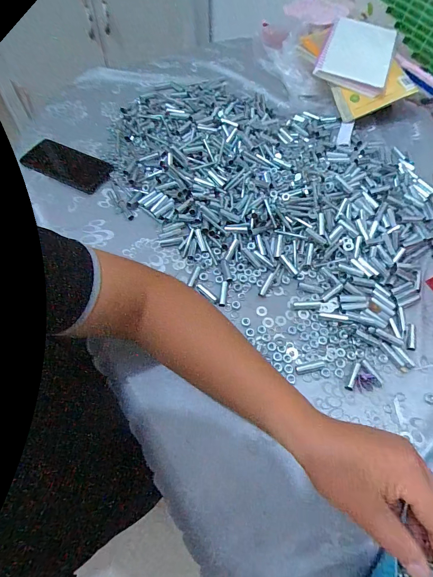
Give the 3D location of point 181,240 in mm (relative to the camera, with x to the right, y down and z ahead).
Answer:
(-57, -78, 516)

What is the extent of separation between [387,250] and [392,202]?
0.098m

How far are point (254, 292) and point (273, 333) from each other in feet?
0.233

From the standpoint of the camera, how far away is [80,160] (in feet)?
1.972

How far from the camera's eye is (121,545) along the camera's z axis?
0.910 meters

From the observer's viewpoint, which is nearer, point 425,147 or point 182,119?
point 182,119

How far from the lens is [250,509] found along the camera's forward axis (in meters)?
0.354

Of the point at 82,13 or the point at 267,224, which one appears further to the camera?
the point at 82,13

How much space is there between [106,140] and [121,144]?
41mm

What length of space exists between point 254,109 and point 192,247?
387 millimetres

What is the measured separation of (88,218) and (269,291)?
0.334 meters

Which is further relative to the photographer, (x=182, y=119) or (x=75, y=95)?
(x=75, y=95)

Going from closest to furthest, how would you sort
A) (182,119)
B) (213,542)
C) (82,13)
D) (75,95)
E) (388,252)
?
(213,542), (388,252), (182,119), (75,95), (82,13)

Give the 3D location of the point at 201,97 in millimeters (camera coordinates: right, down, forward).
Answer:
(-33, -416, 685)

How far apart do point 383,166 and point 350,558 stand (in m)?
0.617

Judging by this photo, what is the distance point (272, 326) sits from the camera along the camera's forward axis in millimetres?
462

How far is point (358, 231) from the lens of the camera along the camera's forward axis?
1.722 feet

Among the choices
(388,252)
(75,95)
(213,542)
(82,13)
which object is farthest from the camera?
(82,13)

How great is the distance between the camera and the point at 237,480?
0.368 meters

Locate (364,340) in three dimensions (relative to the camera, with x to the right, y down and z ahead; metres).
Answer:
(0.211, 0.075, 0.448)

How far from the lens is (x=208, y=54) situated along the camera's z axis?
81.8 cm

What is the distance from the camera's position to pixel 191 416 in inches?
15.57

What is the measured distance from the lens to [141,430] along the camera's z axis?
39.8 centimetres
